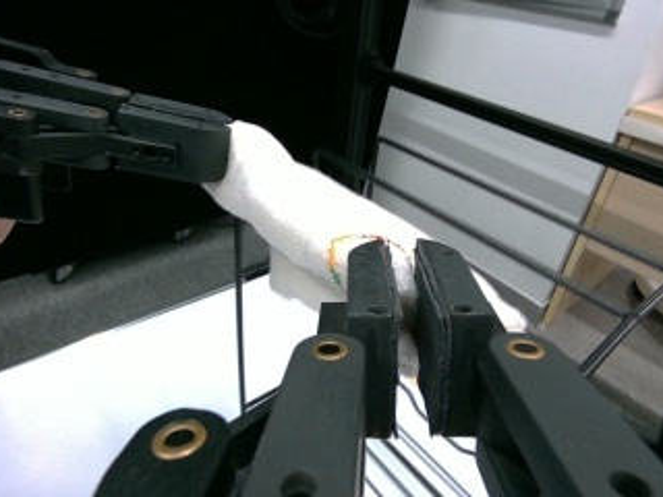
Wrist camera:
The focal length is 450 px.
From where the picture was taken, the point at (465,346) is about eight centimetres away.
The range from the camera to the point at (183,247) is one hundred seventy-five centimetres.
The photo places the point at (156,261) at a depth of one hundred sixty-six centimetres.
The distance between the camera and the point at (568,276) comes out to one hundred thirty-five centimetres.
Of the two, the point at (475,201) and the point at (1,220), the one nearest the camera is the point at (1,220).
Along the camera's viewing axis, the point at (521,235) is one hundred forty-two centimetres out.
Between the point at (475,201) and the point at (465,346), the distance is one hundred fifty-three centimetres.
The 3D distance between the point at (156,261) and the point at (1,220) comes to one hundred fifty-four centimetres.
